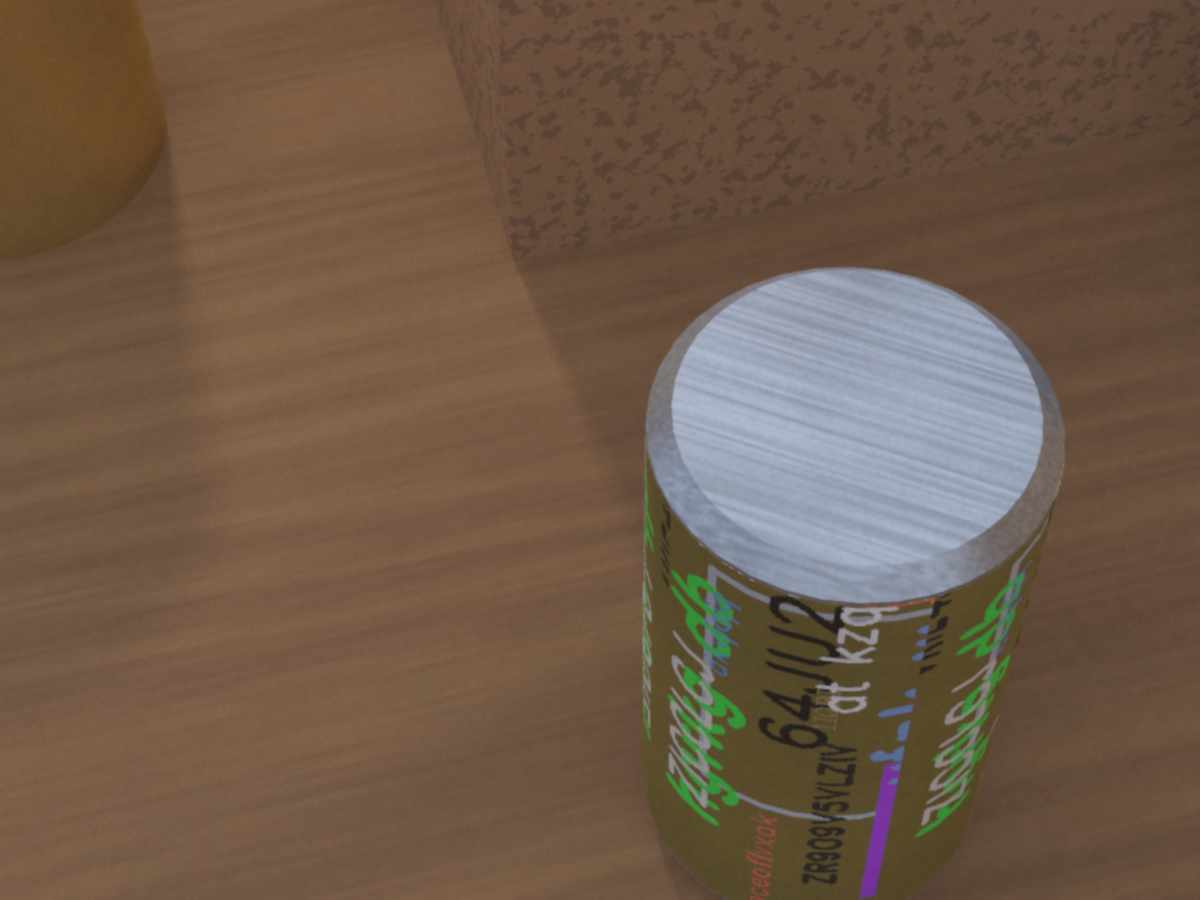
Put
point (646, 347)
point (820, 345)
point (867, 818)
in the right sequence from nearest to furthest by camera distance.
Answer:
point (820, 345)
point (867, 818)
point (646, 347)

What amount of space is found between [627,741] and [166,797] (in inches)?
3.65

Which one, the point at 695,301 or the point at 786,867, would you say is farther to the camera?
the point at 695,301

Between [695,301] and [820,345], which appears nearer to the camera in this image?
[820,345]

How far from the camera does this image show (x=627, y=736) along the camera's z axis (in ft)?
1.51

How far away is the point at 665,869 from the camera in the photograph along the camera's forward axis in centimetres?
44.4

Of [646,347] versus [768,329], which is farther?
[646,347]

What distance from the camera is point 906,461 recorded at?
13.83 inches

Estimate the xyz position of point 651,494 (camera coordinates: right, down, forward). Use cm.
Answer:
(0.8, 0.7, 36.3)

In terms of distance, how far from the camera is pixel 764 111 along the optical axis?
0.52m

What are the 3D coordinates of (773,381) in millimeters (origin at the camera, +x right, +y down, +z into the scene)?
(27, -11, 361)

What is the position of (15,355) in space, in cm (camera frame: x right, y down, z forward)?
(-13.4, -2.2, 52.2)

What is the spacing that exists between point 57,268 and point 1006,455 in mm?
269

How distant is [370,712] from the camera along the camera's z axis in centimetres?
46.6

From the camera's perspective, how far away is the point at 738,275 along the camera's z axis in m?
0.53

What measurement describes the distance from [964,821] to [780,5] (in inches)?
7.07

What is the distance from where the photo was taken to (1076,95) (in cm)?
54.1

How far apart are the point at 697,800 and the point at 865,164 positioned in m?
0.19

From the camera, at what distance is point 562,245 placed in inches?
21.15

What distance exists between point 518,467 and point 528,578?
1.15 inches

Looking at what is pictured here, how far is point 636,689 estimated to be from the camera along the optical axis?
18.44 inches

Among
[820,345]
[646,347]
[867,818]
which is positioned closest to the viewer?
[820,345]

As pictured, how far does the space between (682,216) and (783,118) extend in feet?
0.12
